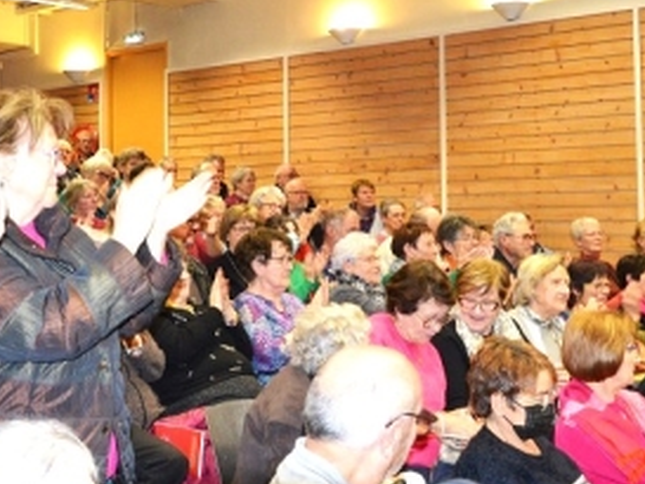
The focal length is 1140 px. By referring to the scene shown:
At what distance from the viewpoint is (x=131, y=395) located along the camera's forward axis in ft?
11.6

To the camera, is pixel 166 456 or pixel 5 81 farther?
pixel 5 81

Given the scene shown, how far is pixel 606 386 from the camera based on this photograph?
3.16 m

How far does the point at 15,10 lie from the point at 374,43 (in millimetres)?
4792

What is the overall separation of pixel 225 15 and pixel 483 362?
843 cm

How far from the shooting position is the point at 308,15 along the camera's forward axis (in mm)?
10036

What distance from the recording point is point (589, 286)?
5690 millimetres

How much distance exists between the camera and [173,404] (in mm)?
3917

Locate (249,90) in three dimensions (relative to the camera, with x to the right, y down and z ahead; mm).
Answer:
(-676, -1386, 10454)

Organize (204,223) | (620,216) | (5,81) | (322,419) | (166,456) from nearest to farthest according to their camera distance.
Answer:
(322,419)
(166,456)
(204,223)
(620,216)
(5,81)

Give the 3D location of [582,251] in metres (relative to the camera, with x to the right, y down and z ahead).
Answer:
(1.61, 0.06, 7.18)

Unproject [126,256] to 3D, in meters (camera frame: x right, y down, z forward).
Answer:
(-0.34, 0.02, 1.93)

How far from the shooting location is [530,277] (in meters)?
4.63

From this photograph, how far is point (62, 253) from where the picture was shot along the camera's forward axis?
216 cm

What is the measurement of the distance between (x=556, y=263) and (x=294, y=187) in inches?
153

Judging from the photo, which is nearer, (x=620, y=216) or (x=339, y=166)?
(x=620, y=216)

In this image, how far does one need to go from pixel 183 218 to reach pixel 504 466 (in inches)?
36.6

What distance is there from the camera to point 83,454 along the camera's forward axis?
4.91 ft

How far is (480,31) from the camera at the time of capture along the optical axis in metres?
8.97

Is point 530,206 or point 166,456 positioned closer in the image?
point 166,456

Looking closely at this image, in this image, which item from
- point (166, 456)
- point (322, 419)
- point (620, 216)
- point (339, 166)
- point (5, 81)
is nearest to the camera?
point (322, 419)

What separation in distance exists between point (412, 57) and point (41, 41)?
492 cm

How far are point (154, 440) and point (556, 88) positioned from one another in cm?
610
